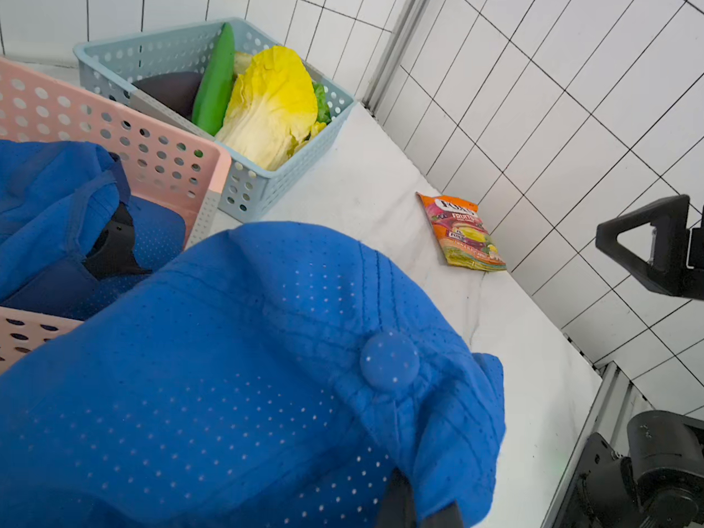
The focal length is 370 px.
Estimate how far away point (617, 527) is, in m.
0.386
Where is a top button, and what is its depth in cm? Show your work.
Pixel: (390, 361)
Endpoints: (365, 343), (413, 380)
Apparent size = √((413 − 365)² + (380 − 343)²) = 61 px
Physical size ≈ 1.5 cm
Depth = focal length × physical size / apparent size = 370 × 1.5 / 61 = 9.1 cm
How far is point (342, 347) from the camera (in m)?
0.098
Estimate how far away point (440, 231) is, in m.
0.599
